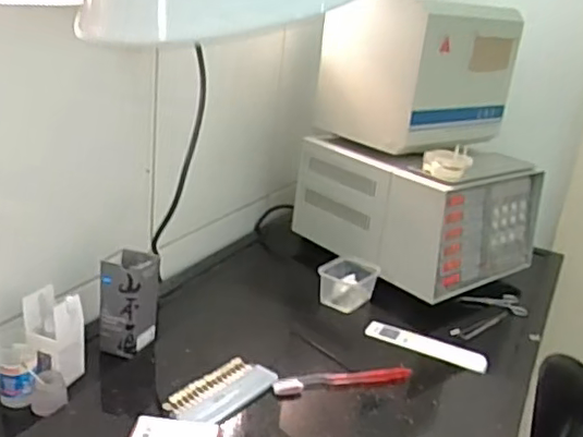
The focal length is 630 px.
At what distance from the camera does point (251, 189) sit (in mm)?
1322

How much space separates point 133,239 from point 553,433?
65.6 centimetres

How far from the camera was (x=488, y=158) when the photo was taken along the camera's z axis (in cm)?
117.0

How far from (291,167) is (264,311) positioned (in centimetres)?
32.7

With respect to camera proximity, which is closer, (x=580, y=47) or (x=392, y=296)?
(x=392, y=296)

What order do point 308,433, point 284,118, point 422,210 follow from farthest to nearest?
point 284,118
point 422,210
point 308,433

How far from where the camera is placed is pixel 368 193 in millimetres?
1106

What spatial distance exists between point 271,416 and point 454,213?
0.479 metres

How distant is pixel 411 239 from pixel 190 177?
0.445m

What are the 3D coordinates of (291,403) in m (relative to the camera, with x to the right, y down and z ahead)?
(0.000, 0.227, 0.763)

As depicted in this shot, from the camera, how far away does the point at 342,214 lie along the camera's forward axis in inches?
45.90

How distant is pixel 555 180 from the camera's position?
143.2cm

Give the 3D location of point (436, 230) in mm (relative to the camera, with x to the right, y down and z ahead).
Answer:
(235, 19, 1014)

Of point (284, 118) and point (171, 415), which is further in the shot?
point (284, 118)

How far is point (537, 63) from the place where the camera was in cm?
143.3

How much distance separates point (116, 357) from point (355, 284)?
0.435m

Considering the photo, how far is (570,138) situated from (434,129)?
0.506 m

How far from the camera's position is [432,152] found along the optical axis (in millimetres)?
1059

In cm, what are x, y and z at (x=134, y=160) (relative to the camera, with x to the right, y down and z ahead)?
(-24.2, -8.9, 97.1)

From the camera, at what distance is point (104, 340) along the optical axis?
33.38 inches

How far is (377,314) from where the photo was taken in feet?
3.579

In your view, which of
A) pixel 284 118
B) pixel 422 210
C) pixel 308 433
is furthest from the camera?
pixel 284 118

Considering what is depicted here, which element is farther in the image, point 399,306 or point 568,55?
point 568,55
